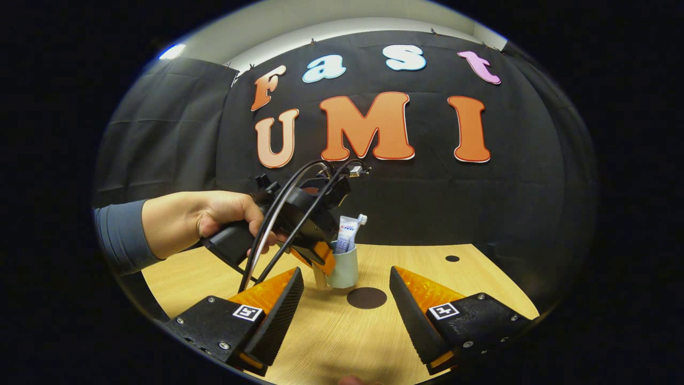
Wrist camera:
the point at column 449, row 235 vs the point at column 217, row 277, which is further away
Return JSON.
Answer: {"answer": "point at column 449, row 235"}
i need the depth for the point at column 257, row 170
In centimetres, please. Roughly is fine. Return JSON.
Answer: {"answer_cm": 81}
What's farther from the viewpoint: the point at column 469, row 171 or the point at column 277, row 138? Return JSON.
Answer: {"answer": "point at column 277, row 138"}
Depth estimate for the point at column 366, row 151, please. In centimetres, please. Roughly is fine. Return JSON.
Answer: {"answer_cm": 59}
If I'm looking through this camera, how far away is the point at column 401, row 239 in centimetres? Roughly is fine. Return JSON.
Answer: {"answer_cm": 64}
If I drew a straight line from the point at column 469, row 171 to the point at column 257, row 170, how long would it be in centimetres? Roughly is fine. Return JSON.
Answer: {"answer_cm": 96}
